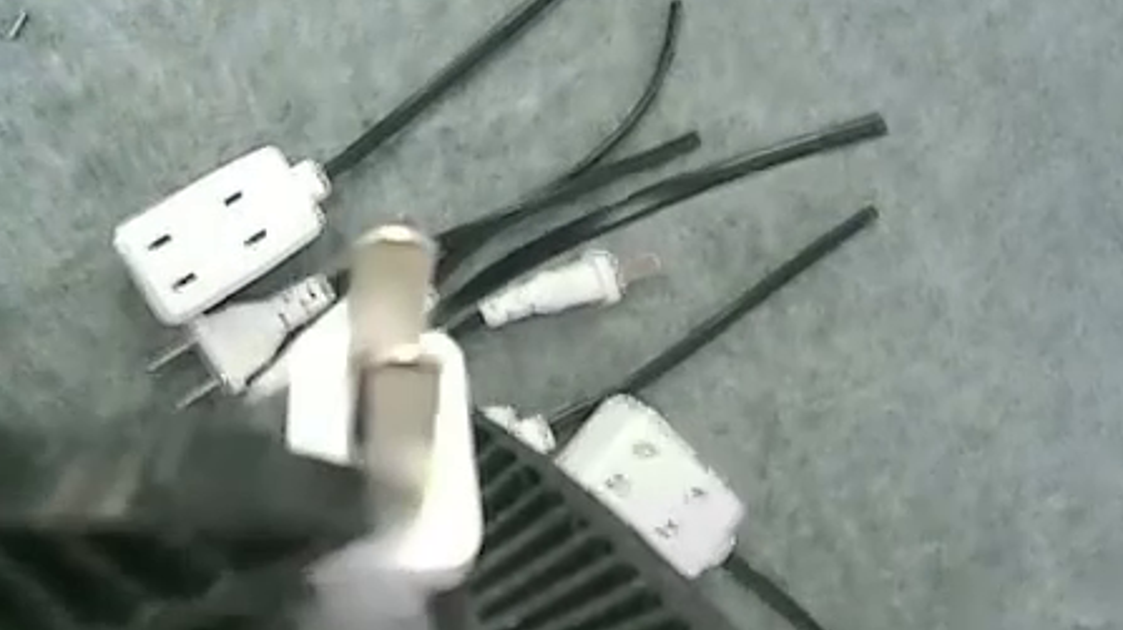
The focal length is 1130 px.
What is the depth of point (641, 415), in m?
0.315
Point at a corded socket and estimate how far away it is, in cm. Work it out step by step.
Position in the image: (252, 214)
Opposite edges: (139, 282), (323, 174)
Span in pixels = sqrt((323 - 139)^2 + (282 - 174)^2) = 213 px
True span: about 5.7 cm
Distance from the camera = focal length * true span / span in pixels = 1130 * 5.7 / 213 = 30.2 cm
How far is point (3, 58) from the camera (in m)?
0.307
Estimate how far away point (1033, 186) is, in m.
0.383
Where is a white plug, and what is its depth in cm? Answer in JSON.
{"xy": [596, 277], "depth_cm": 32.1}
